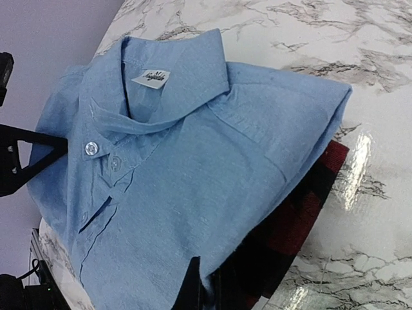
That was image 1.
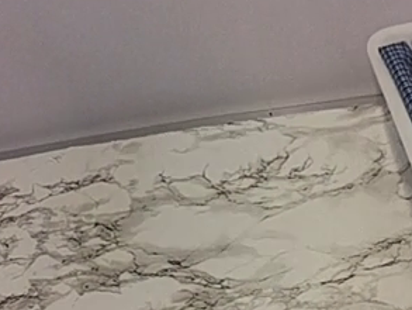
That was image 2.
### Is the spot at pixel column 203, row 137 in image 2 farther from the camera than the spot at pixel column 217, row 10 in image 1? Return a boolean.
True

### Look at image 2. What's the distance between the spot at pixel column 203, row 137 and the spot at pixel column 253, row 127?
6.2 centimeters.

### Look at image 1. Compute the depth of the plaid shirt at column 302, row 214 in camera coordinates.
14.3 centimeters.

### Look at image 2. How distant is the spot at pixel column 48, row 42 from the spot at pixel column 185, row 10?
17.3 centimeters.

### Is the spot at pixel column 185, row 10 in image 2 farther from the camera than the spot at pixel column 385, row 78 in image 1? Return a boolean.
True

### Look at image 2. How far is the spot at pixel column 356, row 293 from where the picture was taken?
38.7 centimeters.

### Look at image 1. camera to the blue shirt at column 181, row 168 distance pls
12.2 centimeters.

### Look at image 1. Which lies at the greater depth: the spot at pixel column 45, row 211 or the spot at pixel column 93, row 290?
The spot at pixel column 45, row 211.

